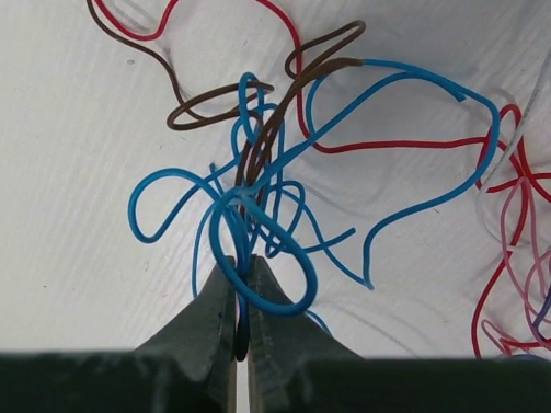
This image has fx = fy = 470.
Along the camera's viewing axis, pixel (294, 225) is 7.8 inches out.
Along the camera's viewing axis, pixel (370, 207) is 7.4 inches out.
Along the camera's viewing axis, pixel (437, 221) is 7.2 inches out.
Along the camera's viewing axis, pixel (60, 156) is 8.5 inches out.
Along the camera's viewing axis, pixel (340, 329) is 8.8 inches out.
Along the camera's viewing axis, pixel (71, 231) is 9.4 inches out.
